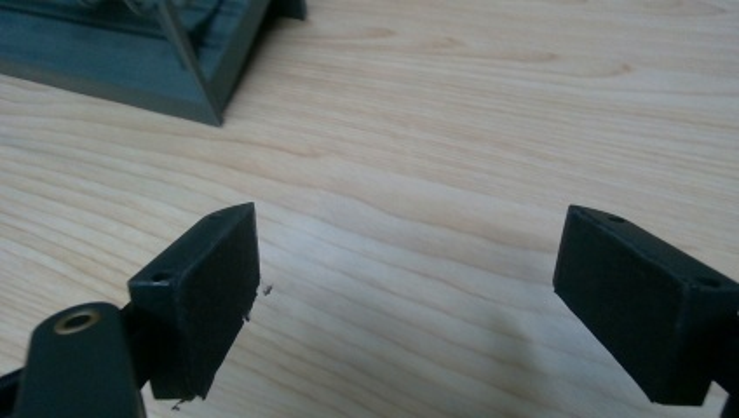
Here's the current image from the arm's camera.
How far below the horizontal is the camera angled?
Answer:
Roughly 56 deg.
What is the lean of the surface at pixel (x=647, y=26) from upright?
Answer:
Roughly 90 deg.
